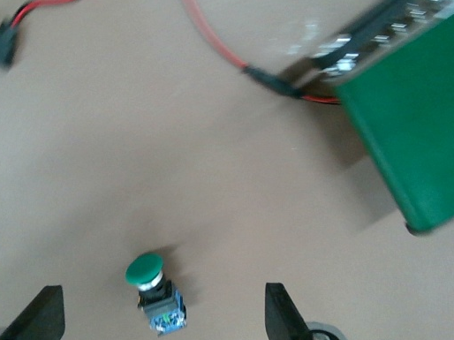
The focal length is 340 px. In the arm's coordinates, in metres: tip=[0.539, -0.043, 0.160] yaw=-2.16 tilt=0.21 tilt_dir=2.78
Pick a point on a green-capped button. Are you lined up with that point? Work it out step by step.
Green-capped button: at (145, 268)
Spot straight below the gripper: (168, 176)
Offset right in the image ~ -0.025 m
Offset up in the image ~ -0.084 m
Image right, in the arm's axes = (cos(yaw), sin(yaw)) = (cos(-2.16), sin(-2.16)) = (-0.556, -0.831)
Image up, in the arm's axes = (-sin(yaw), cos(yaw)) = (0.831, -0.556)
Move = offset right * image right + offset up * image up = -0.025 * (-0.556, -0.831) + (-0.084) * (0.831, -0.556) = (-0.056, 0.067) m
New position = tip + move = (0.539, -0.043) + (-0.056, 0.067) = (0.483, 0.024) m
Length of the move = sqrt((-0.056)**2 + 0.067**2) = 0.087 m
Lined up (within 0.02 m)? 0.087 >= 0.02, so no
